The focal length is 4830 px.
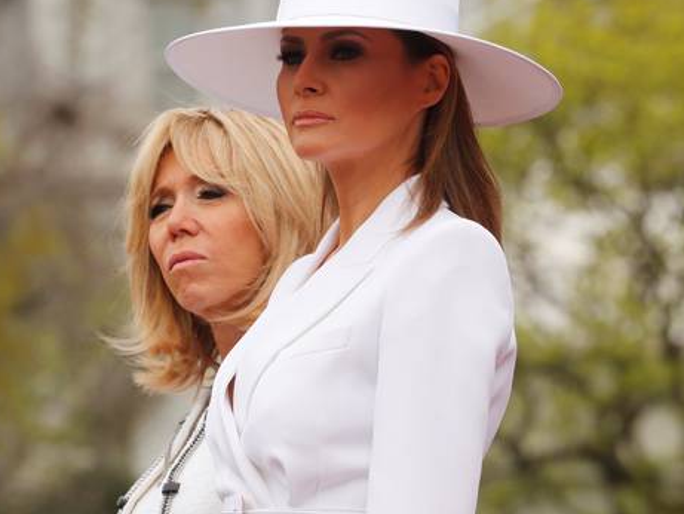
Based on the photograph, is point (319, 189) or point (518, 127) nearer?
point (319, 189)

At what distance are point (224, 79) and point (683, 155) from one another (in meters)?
26.3

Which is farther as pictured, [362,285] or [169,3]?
[169,3]

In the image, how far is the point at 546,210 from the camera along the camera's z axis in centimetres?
3349

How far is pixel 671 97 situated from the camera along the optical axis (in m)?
33.0

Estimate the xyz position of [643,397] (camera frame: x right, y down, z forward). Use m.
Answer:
(2.08, 0.97, 33.27)

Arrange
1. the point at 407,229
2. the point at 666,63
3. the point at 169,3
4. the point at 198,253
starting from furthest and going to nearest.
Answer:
the point at 169,3
the point at 666,63
the point at 198,253
the point at 407,229

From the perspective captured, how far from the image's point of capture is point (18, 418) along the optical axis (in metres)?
35.6

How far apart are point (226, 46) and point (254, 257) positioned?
1.73 meters

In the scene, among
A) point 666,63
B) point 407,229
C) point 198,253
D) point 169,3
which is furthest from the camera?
point 169,3

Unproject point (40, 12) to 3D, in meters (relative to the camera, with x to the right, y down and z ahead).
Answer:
(-2.66, -2.16, 42.63)

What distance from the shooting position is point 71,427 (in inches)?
1436

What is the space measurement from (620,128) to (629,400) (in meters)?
1.98

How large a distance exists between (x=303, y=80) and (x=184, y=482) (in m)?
2.25

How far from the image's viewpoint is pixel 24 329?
117ft

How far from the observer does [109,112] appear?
123ft

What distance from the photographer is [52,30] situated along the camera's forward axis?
41103mm

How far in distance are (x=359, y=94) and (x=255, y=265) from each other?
89.3 inches

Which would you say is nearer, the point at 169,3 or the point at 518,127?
the point at 518,127

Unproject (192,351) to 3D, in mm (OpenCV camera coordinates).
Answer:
(-277, 174, 8904)

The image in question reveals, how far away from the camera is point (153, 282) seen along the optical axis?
8.85m

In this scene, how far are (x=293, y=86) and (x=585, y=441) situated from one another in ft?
90.7

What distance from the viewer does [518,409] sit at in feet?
110
